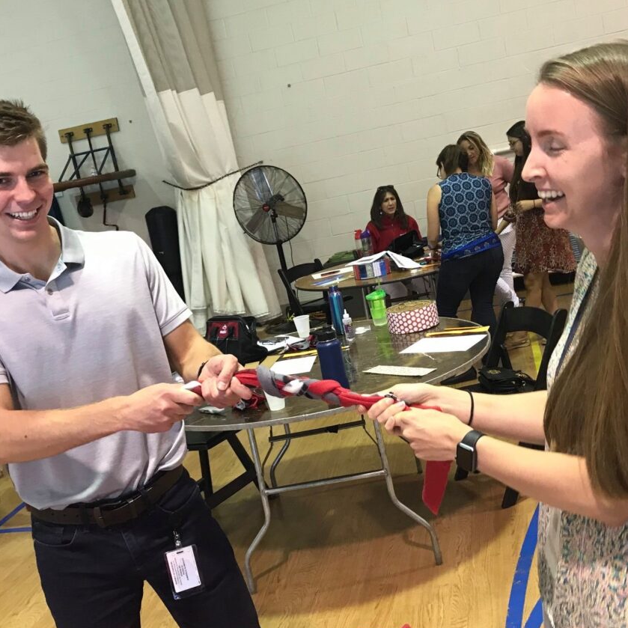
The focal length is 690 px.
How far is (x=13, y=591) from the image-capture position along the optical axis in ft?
11.5

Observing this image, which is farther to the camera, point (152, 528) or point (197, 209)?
point (197, 209)

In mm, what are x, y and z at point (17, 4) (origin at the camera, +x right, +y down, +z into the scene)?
(-3068, -3207, 7194)

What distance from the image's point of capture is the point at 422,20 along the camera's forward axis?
6.75 meters

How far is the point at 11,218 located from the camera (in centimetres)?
161

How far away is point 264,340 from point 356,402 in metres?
2.25

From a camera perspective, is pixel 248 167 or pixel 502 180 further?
pixel 248 167

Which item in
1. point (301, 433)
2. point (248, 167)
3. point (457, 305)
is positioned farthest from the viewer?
point (248, 167)

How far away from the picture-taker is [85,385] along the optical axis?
1.64 meters

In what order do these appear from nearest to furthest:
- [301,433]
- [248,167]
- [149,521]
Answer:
[149,521]
[301,433]
[248,167]

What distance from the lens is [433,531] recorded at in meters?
2.95

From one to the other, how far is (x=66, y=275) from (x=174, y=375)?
0.49 meters

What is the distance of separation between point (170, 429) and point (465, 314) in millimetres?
5412

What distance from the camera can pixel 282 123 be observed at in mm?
7201

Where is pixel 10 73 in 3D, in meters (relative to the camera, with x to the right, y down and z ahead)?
(-3.22, -2.55, 7.36)

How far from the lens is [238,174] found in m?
6.98

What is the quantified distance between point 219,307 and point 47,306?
210 inches

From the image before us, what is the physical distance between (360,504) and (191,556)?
80.5 inches

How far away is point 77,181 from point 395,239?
343 centimetres

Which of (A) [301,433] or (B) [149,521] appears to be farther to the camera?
(A) [301,433]

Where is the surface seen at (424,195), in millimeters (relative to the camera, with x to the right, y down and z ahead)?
(1138, -1214, 7071)

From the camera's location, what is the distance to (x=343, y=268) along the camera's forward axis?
18.1 ft

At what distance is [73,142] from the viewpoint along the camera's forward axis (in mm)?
7441
